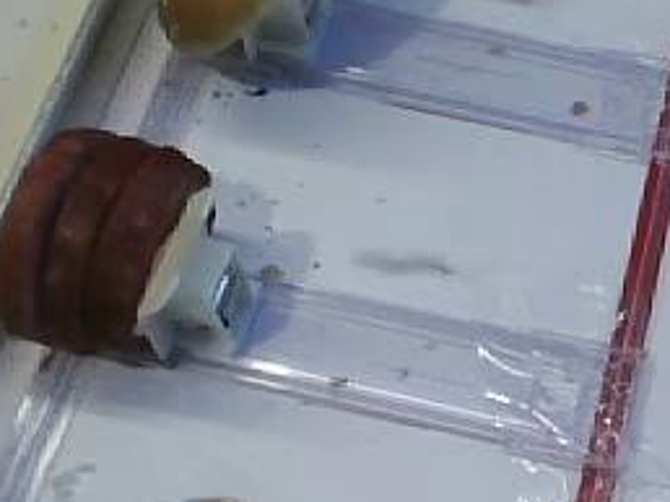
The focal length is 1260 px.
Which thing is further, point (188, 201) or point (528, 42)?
point (528, 42)

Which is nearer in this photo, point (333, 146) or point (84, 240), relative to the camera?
point (84, 240)

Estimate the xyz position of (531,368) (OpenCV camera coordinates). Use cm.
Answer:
(6.0, 3.6, 38.9)

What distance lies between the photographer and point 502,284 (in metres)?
0.403

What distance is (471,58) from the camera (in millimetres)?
439

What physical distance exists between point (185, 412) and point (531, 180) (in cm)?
13.3

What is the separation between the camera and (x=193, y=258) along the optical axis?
0.364m

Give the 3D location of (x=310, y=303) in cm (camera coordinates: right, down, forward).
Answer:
(-0.8, 1.6, 40.6)

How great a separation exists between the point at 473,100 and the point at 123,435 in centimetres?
15.8

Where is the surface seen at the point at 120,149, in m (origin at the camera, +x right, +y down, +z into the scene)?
(-0.059, -0.029, 0.371)

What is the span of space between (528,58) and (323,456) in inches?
6.14

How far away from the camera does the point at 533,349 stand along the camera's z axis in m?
0.392

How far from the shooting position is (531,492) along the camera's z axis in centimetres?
37.3

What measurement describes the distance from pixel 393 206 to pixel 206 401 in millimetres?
86

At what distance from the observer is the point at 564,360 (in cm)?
38.9

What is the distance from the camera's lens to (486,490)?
0.375 m

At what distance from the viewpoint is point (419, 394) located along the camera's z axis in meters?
0.390

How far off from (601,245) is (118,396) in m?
0.158

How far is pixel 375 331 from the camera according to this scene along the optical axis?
0.400 metres

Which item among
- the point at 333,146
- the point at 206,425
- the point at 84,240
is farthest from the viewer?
the point at 333,146

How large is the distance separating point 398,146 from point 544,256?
6.3cm

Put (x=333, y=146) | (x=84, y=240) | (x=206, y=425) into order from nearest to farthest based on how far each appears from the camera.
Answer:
(x=84, y=240)
(x=206, y=425)
(x=333, y=146)
